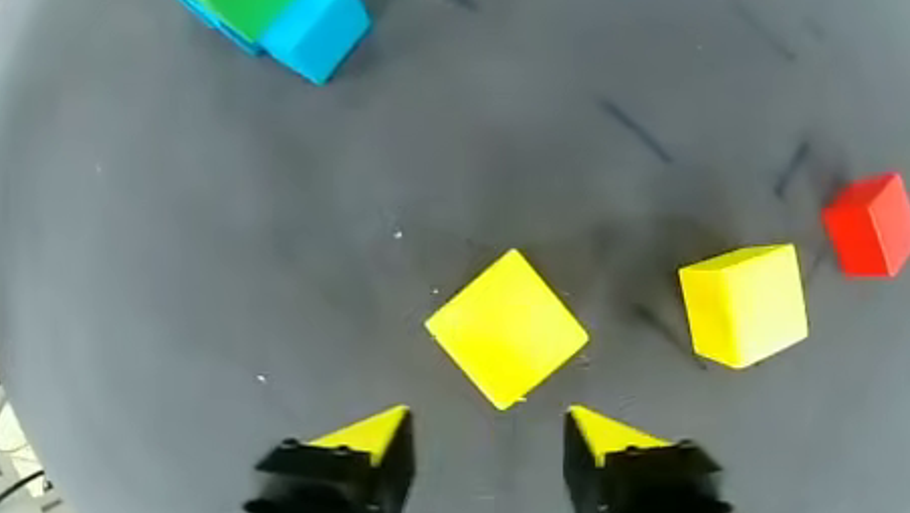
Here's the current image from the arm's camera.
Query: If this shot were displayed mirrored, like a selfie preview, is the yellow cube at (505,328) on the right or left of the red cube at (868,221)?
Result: Right.
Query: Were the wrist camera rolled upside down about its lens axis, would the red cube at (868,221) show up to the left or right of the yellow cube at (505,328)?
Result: Left.
